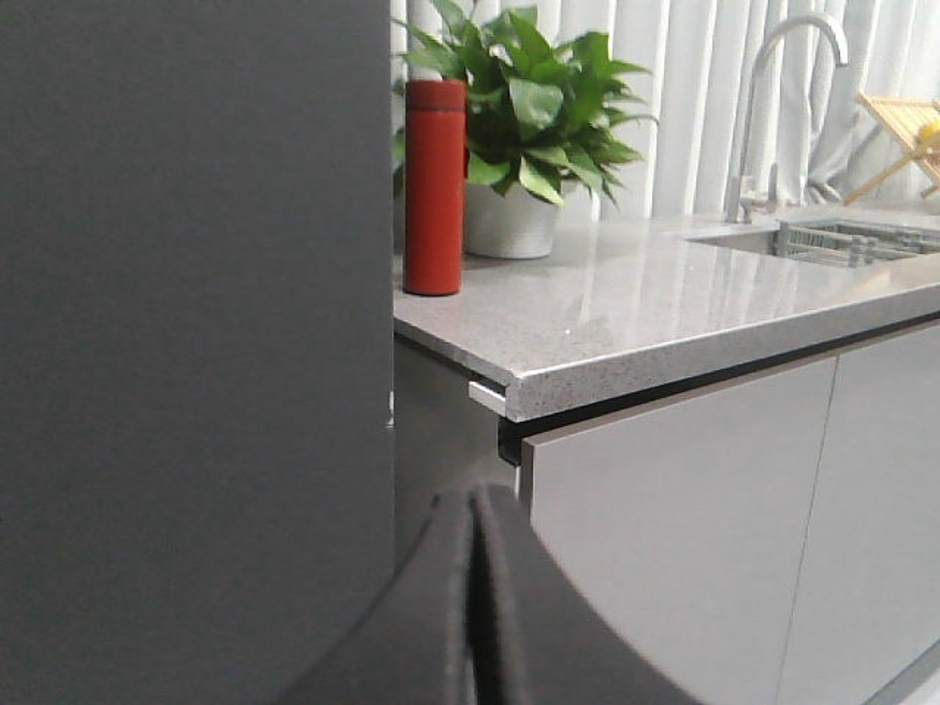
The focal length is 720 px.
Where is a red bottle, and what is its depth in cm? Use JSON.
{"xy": [435, 103], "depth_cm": 76.1}
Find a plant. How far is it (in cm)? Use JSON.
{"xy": [544, 110], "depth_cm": 93.2}
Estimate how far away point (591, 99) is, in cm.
101.1
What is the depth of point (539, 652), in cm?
7.0
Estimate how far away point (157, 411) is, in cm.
40.5
